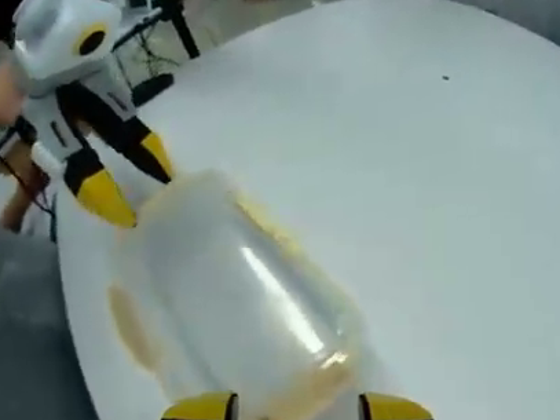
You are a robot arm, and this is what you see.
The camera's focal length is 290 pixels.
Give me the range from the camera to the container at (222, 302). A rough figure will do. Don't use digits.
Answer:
Twenty-three centimetres.
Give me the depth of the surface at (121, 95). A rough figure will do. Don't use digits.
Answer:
Twenty-two centimetres.
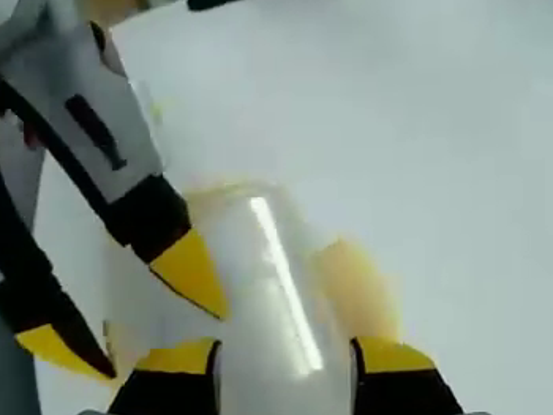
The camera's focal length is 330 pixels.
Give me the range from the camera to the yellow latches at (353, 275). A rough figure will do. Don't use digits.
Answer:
Twenty-three centimetres.
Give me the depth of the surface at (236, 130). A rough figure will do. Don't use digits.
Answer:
Thirty-one centimetres.
